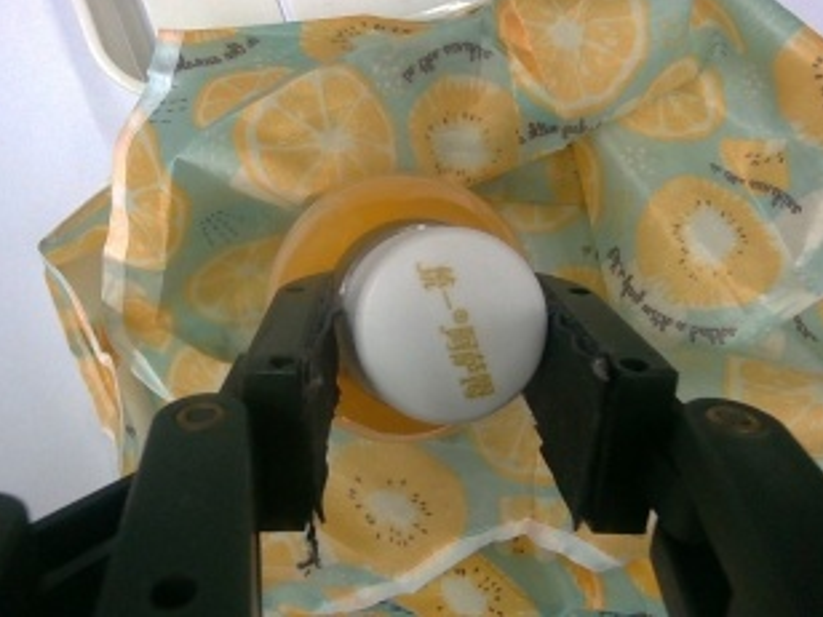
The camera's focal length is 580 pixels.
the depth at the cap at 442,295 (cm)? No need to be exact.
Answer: Approx. 9 centimeters
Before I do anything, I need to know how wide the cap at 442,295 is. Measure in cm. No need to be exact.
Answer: Approx. 3 centimeters
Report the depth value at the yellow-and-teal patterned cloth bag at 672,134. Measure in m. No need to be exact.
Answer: Approx. 0.21 meters
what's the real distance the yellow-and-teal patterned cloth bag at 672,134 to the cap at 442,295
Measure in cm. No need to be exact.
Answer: Approx. 16 centimeters
